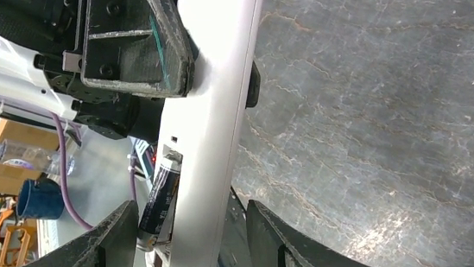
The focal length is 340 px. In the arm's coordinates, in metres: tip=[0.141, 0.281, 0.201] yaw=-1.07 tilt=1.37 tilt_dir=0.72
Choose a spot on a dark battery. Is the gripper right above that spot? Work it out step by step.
Dark battery: pixel (160, 199)
Going straight down, the gripper lands at: (191, 206)
Error right in the picture ≈ -0.004 m
Error up in the picture ≈ 0.001 m
Picture right, in the arm's axes = (cos(yaw), sin(yaw)) = (cos(-1.07), sin(-1.07)) = (0.480, -0.877)
Picture up, in the arm's axes = (-sin(yaw), cos(yaw)) = (0.877, 0.480)
Move = error right * picture right + error up * picture up = -0.004 * (0.480, -0.877) + 0.001 * (0.877, 0.480) = (-0.001, 0.004) m
Target = tip + move = (0.141, 0.281) + (-0.001, 0.004) = (0.140, 0.285) m
Length of the move = sqrt((-0.001)^2 + 0.004^2) = 0.004 m
Lined up (within 0.02 m)? 0.004 < 0.02, so yes
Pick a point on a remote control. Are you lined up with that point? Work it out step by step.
Remote control: pixel (216, 86)
Going straight down, the gripper lands at: (191, 206)
Error right in the picture ≈ 0.043 m
Error up in the picture ≈ 0.028 m
Picture right, in the arm's axes = (cos(yaw), sin(yaw)) = (cos(-1.07), sin(-1.07)) = (0.480, -0.877)
Picture up, in the arm's axes = (-sin(yaw), cos(yaw)) = (0.877, 0.480)
Move = error right * picture right + error up * picture up = 0.043 * (0.480, -0.877) + 0.028 * (0.877, 0.480) = (0.045, -0.024) m
Target = tip + move = (0.141, 0.281) + (0.045, -0.024) = (0.186, 0.257) m
Length of the move = sqrt(0.045^2 + (-0.024)^2) = 0.051 m
Lined up (within 0.02 m)? 0.051 >= 0.02, so no
